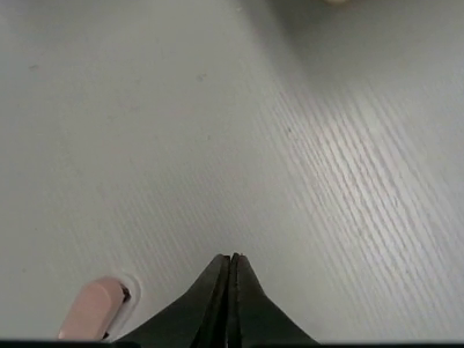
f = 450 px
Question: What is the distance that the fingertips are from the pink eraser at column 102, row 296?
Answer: Distance is 0.145 meters.

